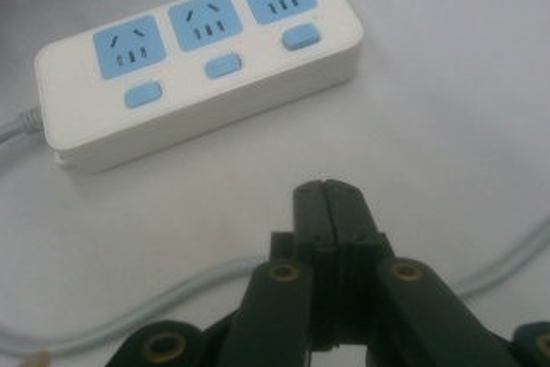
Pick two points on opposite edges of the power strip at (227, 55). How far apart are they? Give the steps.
True size: about 16.3 cm
Edges: (43, 118), (352, 13)
Apparent size = sqrt((352 - 43)^2 + (118 - 13)^2) = 326 px
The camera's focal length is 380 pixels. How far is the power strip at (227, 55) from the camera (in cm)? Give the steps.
Distance from the camera = focal length * true size / apparent size = 380 * 16.3 / 326 = 19.0 cm
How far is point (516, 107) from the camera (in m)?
0.203
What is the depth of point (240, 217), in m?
0.189
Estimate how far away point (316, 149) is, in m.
0.200
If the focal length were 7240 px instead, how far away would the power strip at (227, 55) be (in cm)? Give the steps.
Distance from the camera = focal length * true size / apparent size = 7240 * 16.3 / 326 = 362.0 cm
